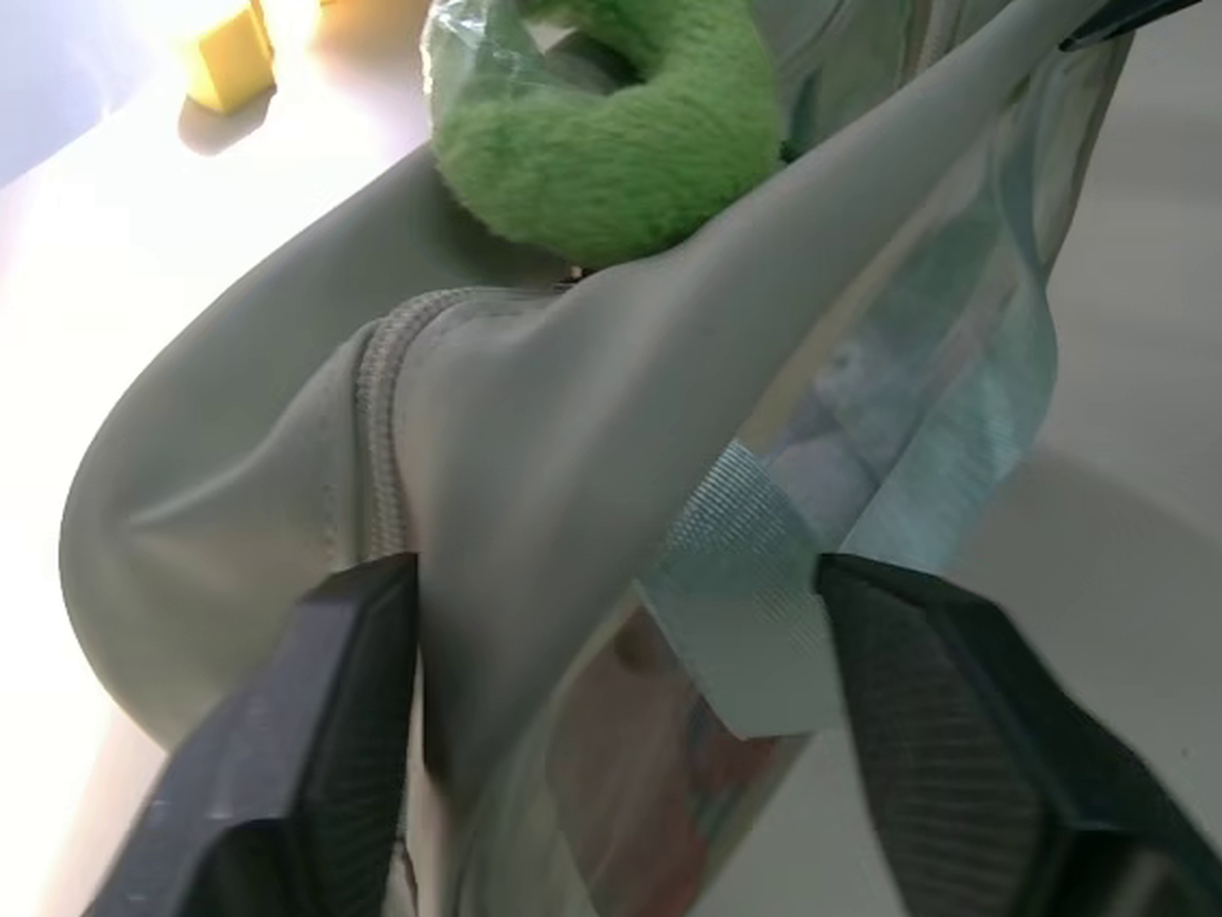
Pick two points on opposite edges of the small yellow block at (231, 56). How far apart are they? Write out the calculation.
True size ≈ 5.3 cm
Edges: (187, 69), (270, 45)
Size in pixels = √((270 − 187)² + (69 − 45)²) = 86 px
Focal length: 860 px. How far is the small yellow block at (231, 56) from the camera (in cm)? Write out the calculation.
Depth = focal length × true size ÷ size in pixels = 860 × 5.3 ÷ 86 = 53.0 cm
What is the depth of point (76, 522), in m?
0.122
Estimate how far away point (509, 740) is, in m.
0.089
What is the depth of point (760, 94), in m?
0.122
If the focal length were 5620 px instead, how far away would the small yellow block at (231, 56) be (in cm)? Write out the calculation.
Depth = focal length × true size ÷ size in pixels = 5620 × 5.3 ÷ 86 = 346.3 cm
